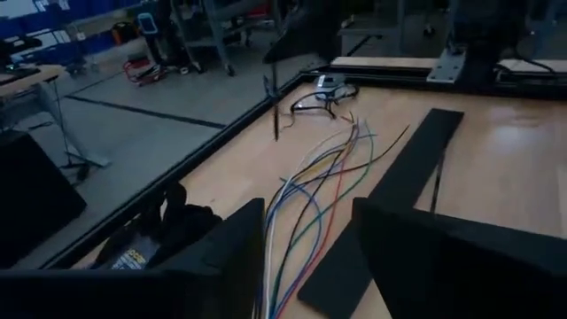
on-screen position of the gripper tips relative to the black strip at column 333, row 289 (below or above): above
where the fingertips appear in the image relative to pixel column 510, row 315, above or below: above
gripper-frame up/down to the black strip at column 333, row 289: down by 0.15 metres
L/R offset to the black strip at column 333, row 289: right by 0.03 metres
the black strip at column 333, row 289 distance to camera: 0.27 metres
